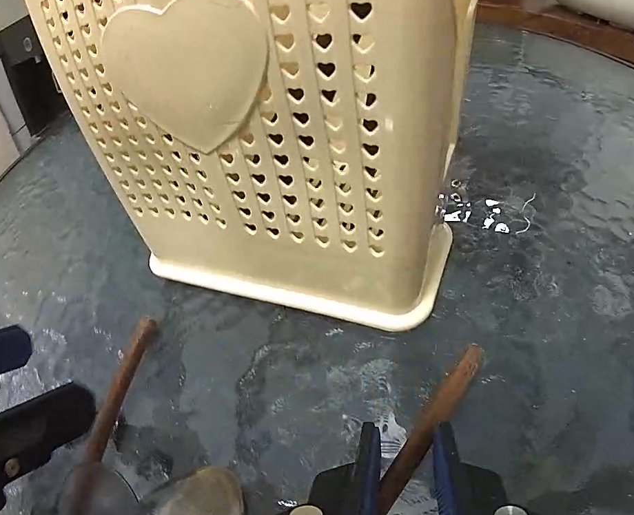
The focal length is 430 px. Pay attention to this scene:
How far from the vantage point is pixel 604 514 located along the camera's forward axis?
0.091 metres

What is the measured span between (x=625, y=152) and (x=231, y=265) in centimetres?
25.6

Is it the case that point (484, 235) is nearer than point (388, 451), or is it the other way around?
point (388, 451)

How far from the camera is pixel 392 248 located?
4.95 inches

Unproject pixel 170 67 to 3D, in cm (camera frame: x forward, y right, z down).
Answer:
(10.2, -4.1, -5.2)

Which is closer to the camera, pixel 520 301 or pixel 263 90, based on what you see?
pixel 263 90

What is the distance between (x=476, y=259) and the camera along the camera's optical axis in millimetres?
173

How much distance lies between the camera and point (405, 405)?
132 millimetres

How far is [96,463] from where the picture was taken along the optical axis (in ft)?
0.414

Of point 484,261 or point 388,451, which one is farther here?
point 484,261

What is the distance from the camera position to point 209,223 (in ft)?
0.499

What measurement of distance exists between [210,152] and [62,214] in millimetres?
206

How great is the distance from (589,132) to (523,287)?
17.0 cm

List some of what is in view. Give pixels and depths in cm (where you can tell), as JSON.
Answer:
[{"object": "spoon bowl", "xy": [95, 501], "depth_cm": 11.5}, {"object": "wooden handle", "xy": [431, 412]}]

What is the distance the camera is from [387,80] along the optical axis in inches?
3.35

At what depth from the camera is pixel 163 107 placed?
114 millimetres

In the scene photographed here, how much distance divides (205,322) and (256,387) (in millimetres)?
40

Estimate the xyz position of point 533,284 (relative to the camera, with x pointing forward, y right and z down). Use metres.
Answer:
(0.159, 0.089, 0.009)
